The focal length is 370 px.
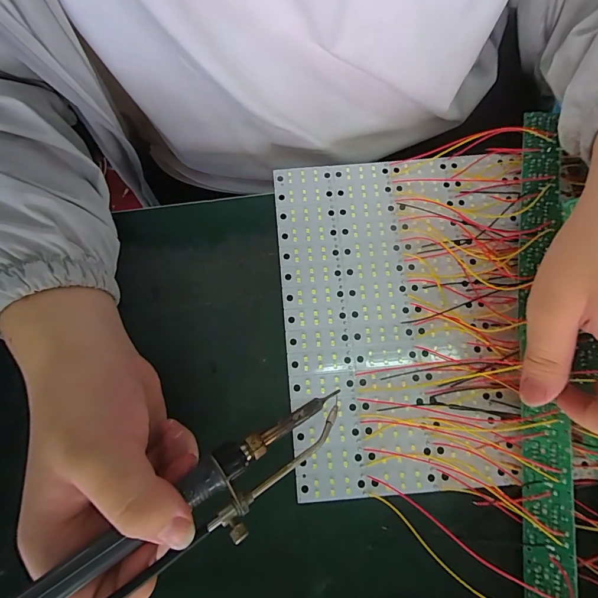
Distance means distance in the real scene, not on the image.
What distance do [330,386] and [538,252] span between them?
17.5 centimetres

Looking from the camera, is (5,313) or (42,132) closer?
(5,313)

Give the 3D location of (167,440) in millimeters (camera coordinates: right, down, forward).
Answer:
(-72, 78, 203)

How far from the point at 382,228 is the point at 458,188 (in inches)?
2.76

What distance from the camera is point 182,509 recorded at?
16.5 centimetres

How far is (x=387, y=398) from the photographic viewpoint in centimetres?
25.4

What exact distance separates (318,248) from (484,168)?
14.7cm

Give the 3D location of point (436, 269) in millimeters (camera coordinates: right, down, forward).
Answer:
(103, -22, 275)

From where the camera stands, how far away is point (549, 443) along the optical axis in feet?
0.755

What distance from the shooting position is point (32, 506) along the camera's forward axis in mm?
164

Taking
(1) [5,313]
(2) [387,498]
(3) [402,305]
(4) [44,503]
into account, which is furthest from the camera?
(3) [402,305]

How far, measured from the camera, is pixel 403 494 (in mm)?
237

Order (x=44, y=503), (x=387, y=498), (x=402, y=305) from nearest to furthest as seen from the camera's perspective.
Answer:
(x=44, y=503)
(x=387, y=498)
(x=402, y=305)

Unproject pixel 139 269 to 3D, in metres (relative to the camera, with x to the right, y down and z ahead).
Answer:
(-0.122, -0.022, 0.282)

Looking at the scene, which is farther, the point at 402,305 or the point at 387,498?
the point at 402,305

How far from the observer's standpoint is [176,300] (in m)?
0.274

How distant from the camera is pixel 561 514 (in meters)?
0.220

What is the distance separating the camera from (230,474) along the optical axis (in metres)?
0.185

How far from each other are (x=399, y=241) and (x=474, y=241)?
0.182 feet

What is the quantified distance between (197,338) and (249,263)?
0.066m

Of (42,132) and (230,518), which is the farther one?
(42,132)

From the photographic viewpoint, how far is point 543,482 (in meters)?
0.228

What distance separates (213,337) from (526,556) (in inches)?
9.49
